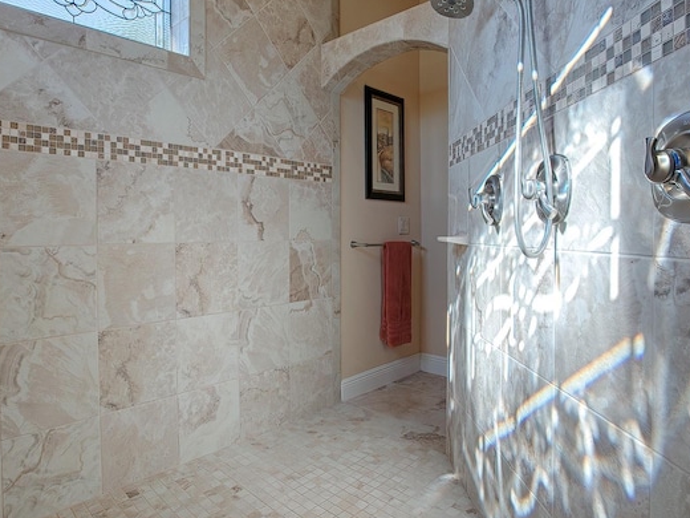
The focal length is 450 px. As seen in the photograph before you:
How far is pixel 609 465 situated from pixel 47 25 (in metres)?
2.26

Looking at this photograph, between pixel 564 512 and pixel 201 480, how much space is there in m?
1.52

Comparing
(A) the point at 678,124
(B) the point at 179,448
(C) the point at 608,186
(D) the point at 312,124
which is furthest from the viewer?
(D) the point at 312,124

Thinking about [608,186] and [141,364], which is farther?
[141,364]

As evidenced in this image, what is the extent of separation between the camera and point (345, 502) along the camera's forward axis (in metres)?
1.83

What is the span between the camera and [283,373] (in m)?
2.56

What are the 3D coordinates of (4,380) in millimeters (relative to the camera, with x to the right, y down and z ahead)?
(-1262, 450, 1599)

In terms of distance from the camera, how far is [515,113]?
1.40 metres

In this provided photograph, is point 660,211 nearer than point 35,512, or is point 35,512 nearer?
point 660,211

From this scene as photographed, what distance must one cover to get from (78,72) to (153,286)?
935 mm

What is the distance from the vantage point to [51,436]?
1.71 metres

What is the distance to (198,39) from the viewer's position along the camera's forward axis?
83.0 inches

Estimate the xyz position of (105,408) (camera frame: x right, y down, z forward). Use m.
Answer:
(-1.02, 0.64, 1.86)

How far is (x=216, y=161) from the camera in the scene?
2199mm

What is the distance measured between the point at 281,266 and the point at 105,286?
0.95m

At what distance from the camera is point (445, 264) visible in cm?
349

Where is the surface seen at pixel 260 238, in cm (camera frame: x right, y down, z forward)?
(-46, -11, 241)

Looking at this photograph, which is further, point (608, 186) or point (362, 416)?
point (362, 416)

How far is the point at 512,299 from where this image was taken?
1411 millimetres

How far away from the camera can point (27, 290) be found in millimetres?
1642

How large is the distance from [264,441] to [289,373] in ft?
1.29

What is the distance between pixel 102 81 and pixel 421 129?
2398 mm

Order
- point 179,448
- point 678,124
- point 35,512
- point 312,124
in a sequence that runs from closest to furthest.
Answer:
1. point 678,124
2. point 35,512
3. point 179,448
4. point 312,124
